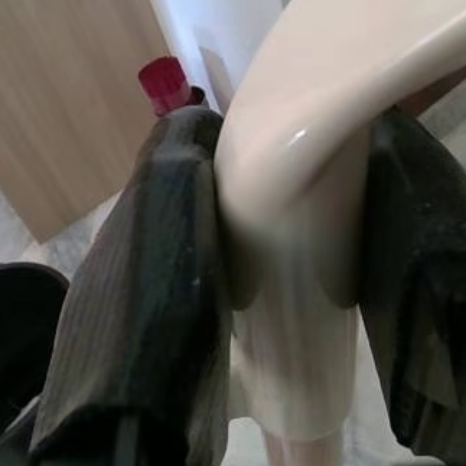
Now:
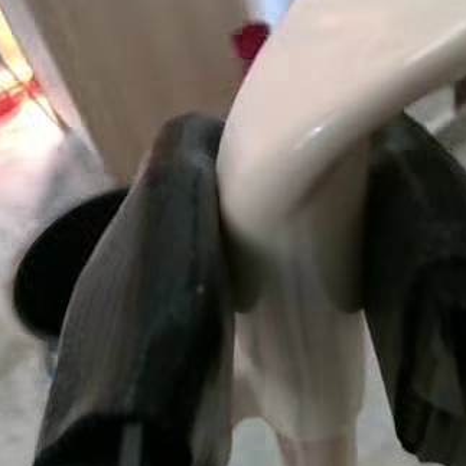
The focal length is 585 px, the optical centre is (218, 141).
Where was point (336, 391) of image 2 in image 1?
on the gripper
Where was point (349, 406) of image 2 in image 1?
on the gripper
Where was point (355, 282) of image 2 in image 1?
on the gripper
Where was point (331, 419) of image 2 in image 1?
on the gripper
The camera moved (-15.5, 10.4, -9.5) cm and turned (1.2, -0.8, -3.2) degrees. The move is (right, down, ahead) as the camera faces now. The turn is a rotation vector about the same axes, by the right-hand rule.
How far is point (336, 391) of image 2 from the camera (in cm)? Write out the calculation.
Same point in image 1: it moves with the camera, so can't triangulate
Depth ≈ 9.7 cm
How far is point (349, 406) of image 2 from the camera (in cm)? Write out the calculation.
Same point in image 1: it moves with the camera, so can't triangulate
Depth ≈ 10.5 cm
